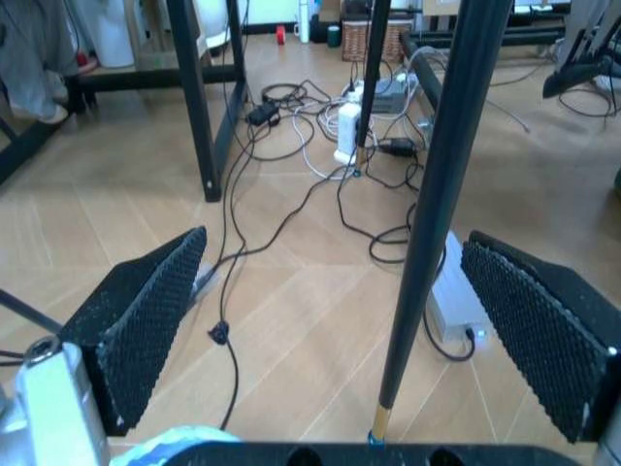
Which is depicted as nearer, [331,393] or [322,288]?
[331,393]

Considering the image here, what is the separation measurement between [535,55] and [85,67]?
2903 mm

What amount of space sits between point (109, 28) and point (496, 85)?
2.32m

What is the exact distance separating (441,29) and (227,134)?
145.3 cm

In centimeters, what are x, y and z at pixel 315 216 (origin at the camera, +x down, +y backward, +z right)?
(-4.6, -106.5, 2.5)

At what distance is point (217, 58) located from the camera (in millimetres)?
2157

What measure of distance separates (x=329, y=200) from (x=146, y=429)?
28.97 inches

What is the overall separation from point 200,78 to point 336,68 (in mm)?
1170

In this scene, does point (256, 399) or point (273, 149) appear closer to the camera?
point (256, 399)

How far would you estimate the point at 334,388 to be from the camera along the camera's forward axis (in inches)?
27.25

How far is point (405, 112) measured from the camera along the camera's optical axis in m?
1.51

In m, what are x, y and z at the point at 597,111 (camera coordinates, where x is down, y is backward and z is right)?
(-0.428, -1.450, 1.341)

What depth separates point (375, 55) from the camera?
0.95m

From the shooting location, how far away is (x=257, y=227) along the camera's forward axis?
3.410 ft

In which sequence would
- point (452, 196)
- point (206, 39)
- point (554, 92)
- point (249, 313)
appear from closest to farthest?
point (452, 196), point (249, 313), point (554, 92), point (206, 39)

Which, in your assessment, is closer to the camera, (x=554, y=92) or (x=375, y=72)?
(x=375, y=72)

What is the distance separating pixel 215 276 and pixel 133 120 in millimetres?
1073

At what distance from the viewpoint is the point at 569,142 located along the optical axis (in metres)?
1.29

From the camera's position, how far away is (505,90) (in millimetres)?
1633

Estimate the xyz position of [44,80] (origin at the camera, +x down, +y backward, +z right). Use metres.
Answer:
(-0.502, -1.353, -1.150)

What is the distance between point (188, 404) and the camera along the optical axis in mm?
684

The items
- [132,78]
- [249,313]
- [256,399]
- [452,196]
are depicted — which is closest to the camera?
[452,196]

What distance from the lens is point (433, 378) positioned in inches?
27.42
